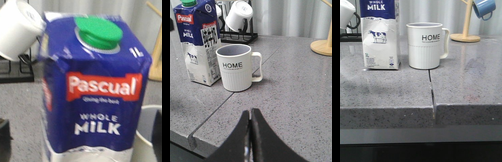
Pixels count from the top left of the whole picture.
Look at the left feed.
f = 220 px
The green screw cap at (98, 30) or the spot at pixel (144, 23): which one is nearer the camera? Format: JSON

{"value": "green screw cap at (98, 30)"}

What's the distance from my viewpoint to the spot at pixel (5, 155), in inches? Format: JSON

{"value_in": 3.6}

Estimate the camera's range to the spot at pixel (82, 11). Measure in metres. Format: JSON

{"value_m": 0.632}

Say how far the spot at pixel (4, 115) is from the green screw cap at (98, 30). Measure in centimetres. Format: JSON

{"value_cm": 28.4}

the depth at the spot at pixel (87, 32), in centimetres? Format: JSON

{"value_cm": 15.6}

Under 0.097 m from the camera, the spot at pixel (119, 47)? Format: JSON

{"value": false}

